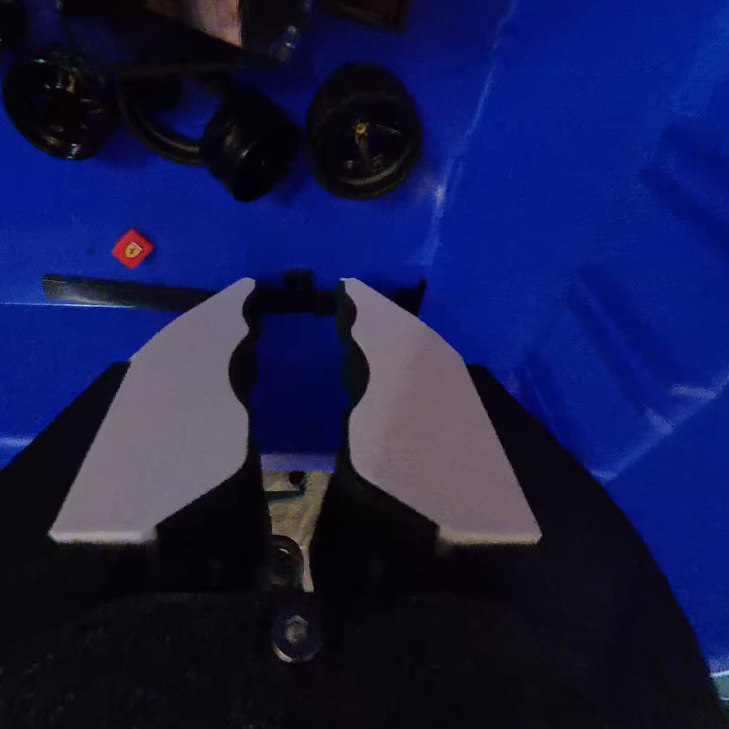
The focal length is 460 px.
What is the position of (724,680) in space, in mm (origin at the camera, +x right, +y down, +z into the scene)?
(1257, 1104, 1980)

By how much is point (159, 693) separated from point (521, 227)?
9.3 cm

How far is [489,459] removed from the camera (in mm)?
80

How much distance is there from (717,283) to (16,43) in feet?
0.42

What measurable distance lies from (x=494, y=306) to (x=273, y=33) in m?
0.07

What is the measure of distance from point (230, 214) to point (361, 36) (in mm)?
54

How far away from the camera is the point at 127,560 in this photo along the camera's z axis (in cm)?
6.1

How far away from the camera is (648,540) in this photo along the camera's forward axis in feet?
0.25

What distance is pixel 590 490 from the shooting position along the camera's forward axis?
0.08 metres

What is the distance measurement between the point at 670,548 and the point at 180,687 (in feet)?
0.21

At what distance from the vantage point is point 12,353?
125 millimetres

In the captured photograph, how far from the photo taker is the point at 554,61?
3.13 inches

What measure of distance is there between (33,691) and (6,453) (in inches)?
3.71

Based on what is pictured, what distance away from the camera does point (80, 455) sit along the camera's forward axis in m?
0.07

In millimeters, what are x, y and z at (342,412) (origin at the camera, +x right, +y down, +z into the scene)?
(-8, 13, 137)

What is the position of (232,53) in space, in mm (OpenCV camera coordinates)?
(-26, -60, 78)

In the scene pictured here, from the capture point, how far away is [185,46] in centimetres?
7.5

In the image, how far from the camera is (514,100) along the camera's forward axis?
91 millimetres
